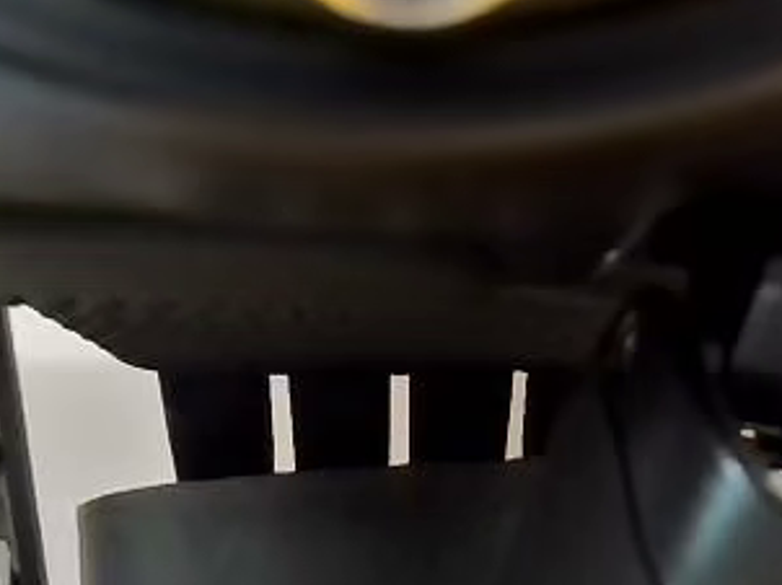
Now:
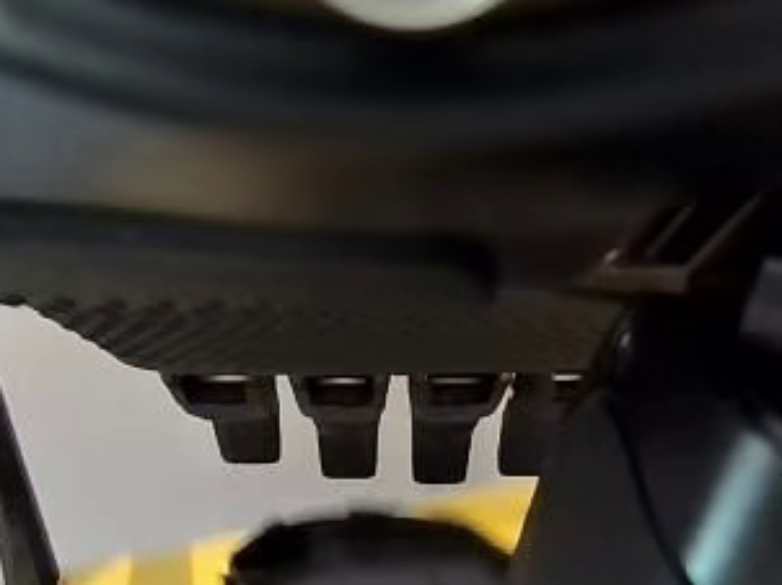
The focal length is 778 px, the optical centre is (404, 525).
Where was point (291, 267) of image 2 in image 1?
on the gripper
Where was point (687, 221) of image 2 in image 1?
on the gripper
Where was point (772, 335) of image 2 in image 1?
on the gripper
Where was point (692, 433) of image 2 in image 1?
on the gripper
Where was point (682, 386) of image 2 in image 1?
on the gripper
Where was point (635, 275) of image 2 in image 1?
on the gripper
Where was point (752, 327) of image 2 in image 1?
on the gripper
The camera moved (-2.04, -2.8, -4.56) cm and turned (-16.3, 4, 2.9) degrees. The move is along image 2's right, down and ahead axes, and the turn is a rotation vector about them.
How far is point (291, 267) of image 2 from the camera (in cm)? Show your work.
Match in image 1: it moves with the camera, so can't triangulate
Estimated depth ≈ 6.2 cm
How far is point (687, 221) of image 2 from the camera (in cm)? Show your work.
Match in image 1: it moves with the camera, so can't triangulate
Estimated depth ≈ 6.1 cm
